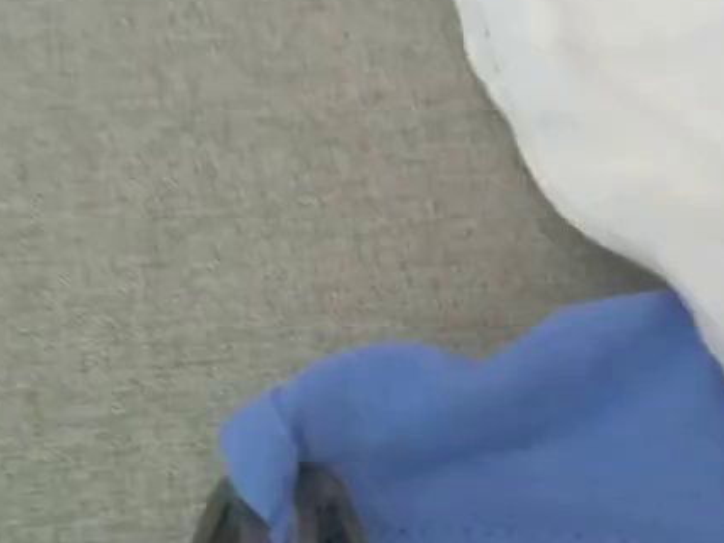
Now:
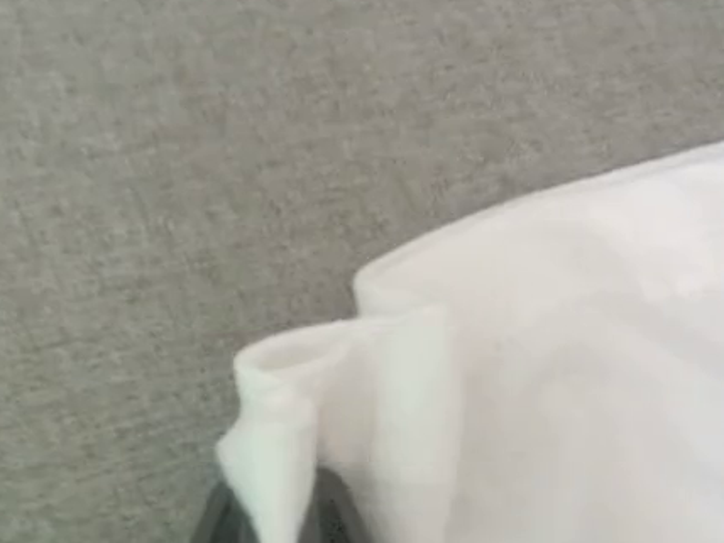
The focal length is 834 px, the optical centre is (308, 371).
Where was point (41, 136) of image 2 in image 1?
out of view
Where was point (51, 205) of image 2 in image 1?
out of view
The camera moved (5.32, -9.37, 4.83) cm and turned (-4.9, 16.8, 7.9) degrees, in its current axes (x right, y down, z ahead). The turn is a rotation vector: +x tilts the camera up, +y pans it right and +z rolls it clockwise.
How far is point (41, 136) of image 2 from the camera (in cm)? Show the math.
Same point in image 1: out of view, so can't triangulate
Depth by eye ≈ 12.8 cm
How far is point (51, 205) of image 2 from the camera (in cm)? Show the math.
Same point in image 1: out of view, so can't triangulate
Depth by eye ≈ 12.4 cm
